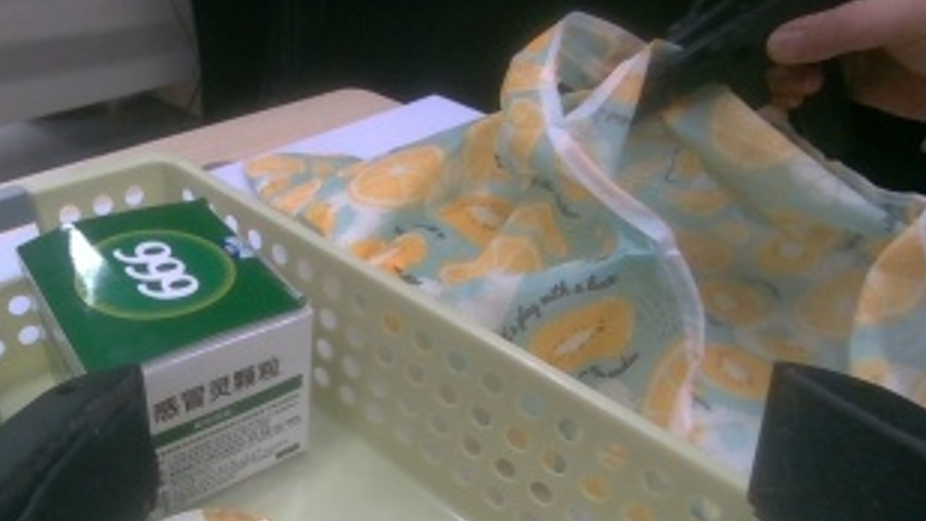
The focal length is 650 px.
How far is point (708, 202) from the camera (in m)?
0.336
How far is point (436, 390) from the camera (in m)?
0.240
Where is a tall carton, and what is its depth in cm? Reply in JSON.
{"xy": [163, 297], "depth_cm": 21.8}
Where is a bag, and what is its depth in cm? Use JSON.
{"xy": [714, 259], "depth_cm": 34.6}
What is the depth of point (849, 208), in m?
0.297
